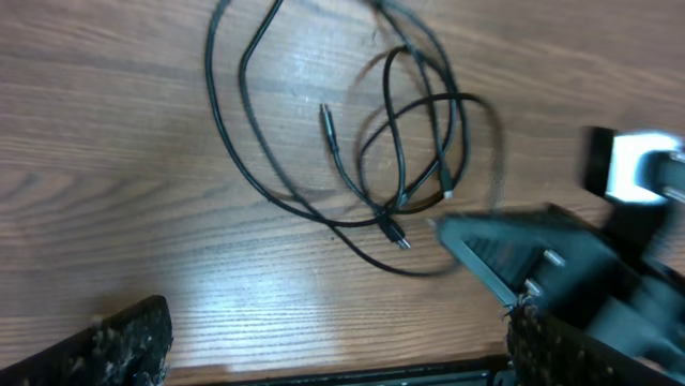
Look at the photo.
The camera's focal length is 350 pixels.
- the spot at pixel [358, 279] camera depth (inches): 14.2
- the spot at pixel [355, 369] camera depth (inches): 15.3
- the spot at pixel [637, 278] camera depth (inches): 6.8
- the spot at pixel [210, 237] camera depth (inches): 12.2
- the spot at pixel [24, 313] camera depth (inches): 11.2
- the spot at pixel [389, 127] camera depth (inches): 12.8
